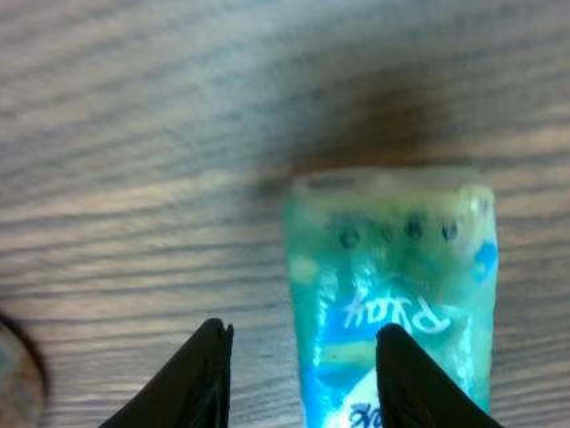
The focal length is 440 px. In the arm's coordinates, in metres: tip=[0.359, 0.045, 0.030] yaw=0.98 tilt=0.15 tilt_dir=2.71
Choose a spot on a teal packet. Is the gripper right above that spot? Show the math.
Teal packet: at (390, 228)
Where the gripper would land: (315, 327)
Gap right in the picture ≈ 0.017 m
Gap up in the picture ≈ 0.023 m
Picture right, in the arm's axes = (cos(yaw), sin(yaw)) = (cos(0.98), sin(0.98)) = (0.557, 0.830)
Picture up, in the arm's axes = (-sin(yaw), cos(yaw)) = (-0.830, 0.557)
Move = gap right × picture right + gap up × picture up = 0.017 × (0.557, 0.830) + 0.023 × (-0.830, 0.557) = (-0.010, 0.027) m
New position = tip + move = (0.359, 0.045) + (-0.010, 0.027) = (0.349, 0.072) m
Distance to move = √((-0.010)² + 0.027²) = 0.029 m
Lined up (within 0.02 m)? 0.029 ≥ 0.02, so no
